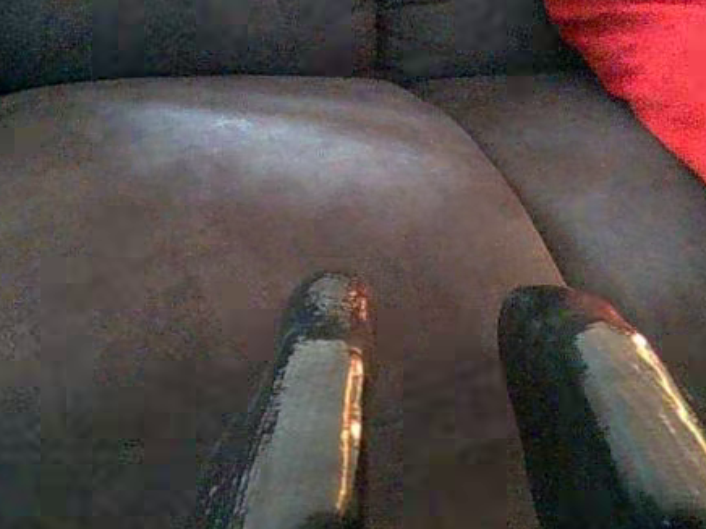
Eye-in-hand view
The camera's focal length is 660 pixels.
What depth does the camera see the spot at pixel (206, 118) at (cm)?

56.5 centimetres

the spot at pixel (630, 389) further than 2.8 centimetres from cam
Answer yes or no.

yes

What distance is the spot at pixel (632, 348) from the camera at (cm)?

7.1 centimetres

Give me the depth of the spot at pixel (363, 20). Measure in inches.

31.3 inches

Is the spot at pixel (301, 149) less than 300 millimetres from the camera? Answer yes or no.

no

